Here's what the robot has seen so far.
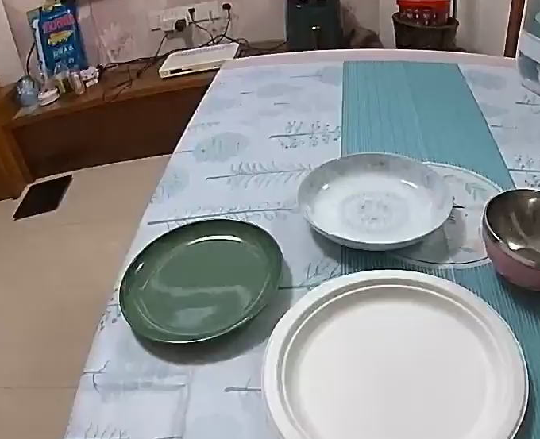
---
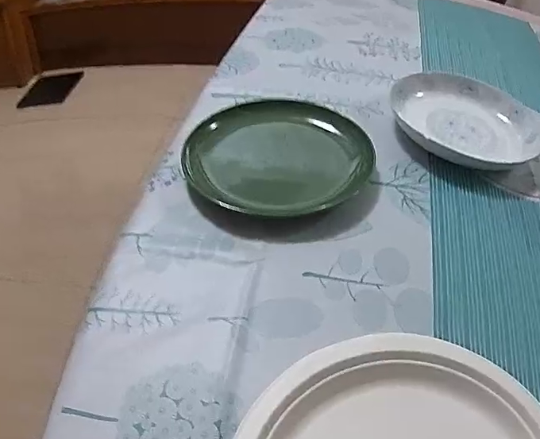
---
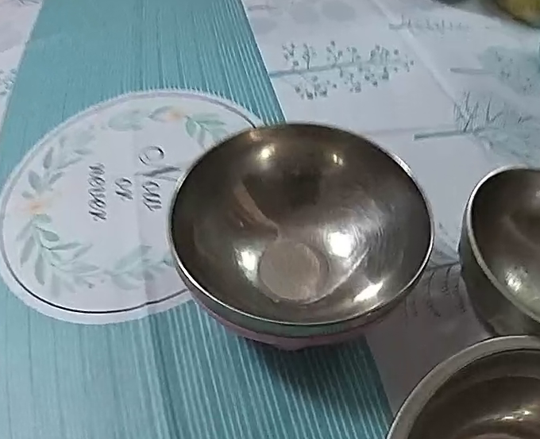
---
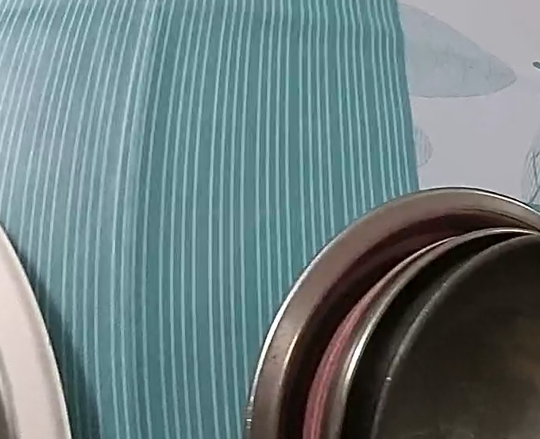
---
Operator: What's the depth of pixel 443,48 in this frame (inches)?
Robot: 8.8 inches
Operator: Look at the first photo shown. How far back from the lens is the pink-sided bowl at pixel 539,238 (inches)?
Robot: 17.9 inches
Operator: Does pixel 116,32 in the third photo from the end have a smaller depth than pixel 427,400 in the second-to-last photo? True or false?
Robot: False
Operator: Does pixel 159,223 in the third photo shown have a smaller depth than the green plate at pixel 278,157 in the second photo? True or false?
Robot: True
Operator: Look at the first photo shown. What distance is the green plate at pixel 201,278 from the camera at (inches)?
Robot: 20.3 inches
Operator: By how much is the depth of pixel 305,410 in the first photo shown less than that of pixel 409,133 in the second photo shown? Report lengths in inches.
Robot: 3.8 inches
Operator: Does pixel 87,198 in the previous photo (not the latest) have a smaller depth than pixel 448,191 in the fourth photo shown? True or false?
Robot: False
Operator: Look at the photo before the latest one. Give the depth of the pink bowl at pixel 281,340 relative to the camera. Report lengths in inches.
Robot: 7.7 inches
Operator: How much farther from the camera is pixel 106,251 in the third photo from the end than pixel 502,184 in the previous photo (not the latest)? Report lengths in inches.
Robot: 44.6 inches
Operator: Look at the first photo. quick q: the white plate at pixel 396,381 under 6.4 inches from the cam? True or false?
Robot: False
